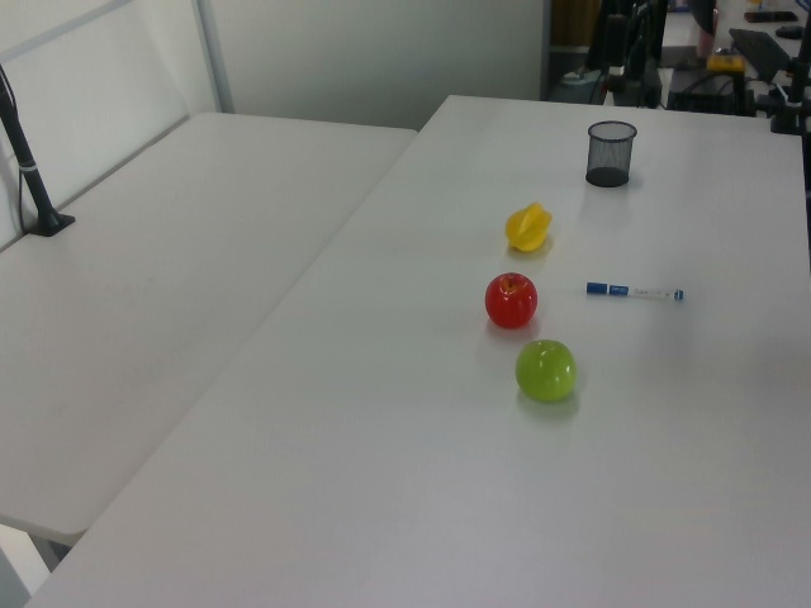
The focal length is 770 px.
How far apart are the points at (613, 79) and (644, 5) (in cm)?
10.8
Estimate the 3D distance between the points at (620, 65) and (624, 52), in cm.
1.9
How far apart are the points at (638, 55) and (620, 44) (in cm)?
12.3
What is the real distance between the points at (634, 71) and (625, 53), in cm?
10.7
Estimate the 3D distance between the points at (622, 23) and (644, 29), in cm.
9.5
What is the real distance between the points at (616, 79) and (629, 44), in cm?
4.5
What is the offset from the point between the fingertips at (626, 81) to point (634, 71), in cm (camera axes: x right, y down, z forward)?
2.0, -2.3, 3.0
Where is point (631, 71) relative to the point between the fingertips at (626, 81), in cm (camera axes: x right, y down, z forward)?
1.7, -2.4, 3.2
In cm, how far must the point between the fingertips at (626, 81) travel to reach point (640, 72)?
4.3
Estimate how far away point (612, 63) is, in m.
1.02
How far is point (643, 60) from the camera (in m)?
1.10
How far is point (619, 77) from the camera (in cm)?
103.1
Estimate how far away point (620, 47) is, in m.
0.99
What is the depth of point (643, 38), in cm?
107.9
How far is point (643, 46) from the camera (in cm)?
109.3
